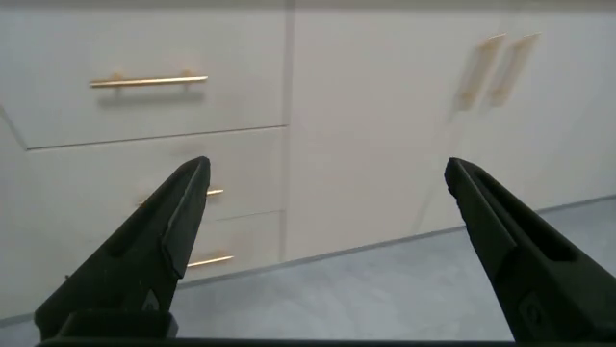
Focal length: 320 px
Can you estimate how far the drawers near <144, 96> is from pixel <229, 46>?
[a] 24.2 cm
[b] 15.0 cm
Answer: [b] 15.0 cm
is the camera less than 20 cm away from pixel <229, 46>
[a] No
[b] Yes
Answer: [a] No
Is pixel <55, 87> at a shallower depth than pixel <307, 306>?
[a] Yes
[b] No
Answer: [a] Yes
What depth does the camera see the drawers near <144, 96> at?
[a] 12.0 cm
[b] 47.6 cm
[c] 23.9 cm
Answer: [b] 47.6 cm
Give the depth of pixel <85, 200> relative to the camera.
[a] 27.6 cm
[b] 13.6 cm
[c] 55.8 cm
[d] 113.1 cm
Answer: [c] 55.8 cm
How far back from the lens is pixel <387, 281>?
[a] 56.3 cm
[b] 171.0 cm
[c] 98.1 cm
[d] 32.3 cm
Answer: [c] 98.1 cm
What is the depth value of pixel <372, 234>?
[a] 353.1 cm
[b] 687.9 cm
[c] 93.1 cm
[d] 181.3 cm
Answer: [c] 93.1 cm
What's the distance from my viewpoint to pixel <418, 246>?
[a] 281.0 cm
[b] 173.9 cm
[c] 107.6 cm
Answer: [c] 107.6 cm
